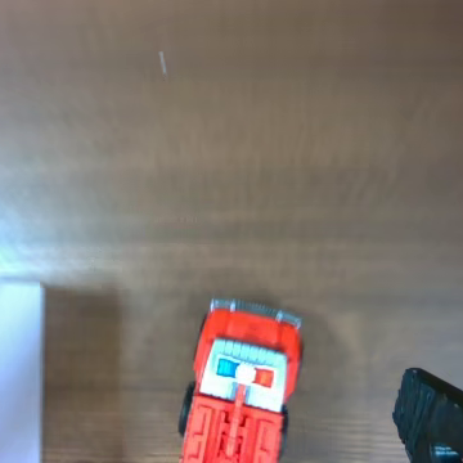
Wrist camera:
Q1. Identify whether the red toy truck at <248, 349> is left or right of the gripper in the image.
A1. Right.

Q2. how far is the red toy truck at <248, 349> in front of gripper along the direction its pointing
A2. Around 9.7 centimeters to go.

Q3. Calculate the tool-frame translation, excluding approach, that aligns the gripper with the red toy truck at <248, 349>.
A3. Shift 2.4 centimeters right and 7.3 centimeters down.

